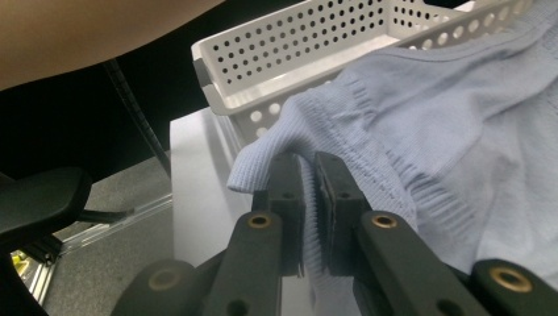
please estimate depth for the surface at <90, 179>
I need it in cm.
30.4 centimeters

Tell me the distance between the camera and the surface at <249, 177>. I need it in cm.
10.7 centimeters

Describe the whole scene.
A pale blue garment with ribbed edges lies on a white surface, and a black gripper holds part of it between its fingers. Behind the garment is a white plastic basket with rows of round holes. Someone's bare arm reaches across the top left, above a black seat and a grey floor.

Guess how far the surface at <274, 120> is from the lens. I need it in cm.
22.3 centimeters

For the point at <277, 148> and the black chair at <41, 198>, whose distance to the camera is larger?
The black chair

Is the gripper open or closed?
It is nearly closed, with fabric pinched between its fingers.

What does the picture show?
A black gripper is pinching the edge of a pale blue knitted garment on a white surface, with a perforated white basket behind it.

